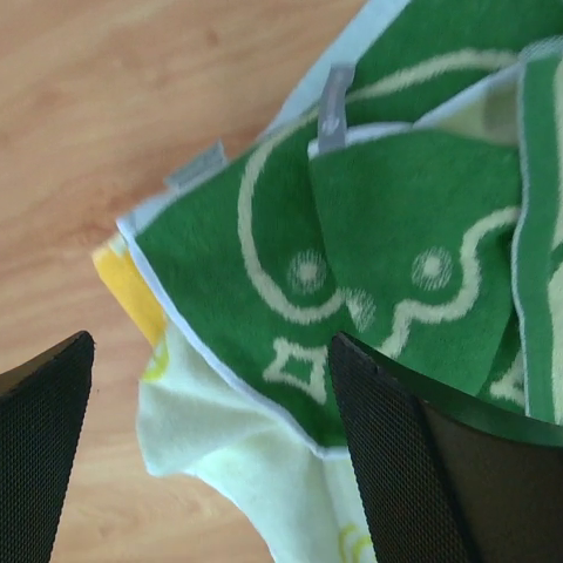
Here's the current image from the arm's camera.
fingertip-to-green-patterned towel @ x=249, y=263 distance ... 83 mm
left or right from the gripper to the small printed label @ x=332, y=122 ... Right
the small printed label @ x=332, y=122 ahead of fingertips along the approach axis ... 102 mm
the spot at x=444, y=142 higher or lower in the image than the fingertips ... Higher
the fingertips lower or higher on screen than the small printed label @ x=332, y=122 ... Lower
